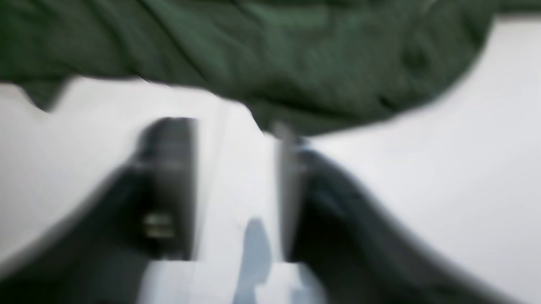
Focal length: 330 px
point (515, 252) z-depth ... 23cm
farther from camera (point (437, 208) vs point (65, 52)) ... Point (65, 52)
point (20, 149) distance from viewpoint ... 28cm
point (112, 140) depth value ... 28cm
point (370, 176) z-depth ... 25cm
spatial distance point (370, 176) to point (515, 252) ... 10cm
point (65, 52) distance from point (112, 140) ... 9cm
